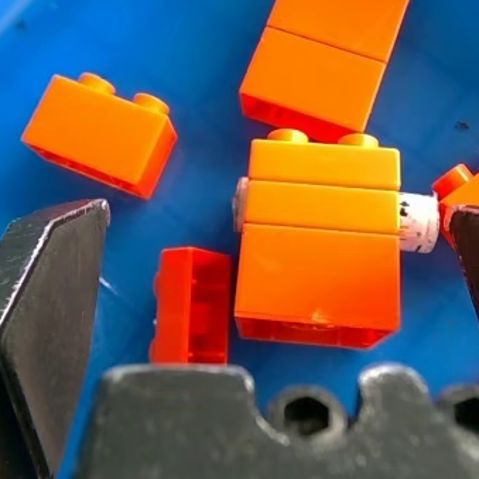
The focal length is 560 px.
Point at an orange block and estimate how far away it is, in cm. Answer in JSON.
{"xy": [113, 139], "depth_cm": 12.8}
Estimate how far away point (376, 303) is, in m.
0.10
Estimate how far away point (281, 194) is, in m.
0.11
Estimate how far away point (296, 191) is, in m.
0.11
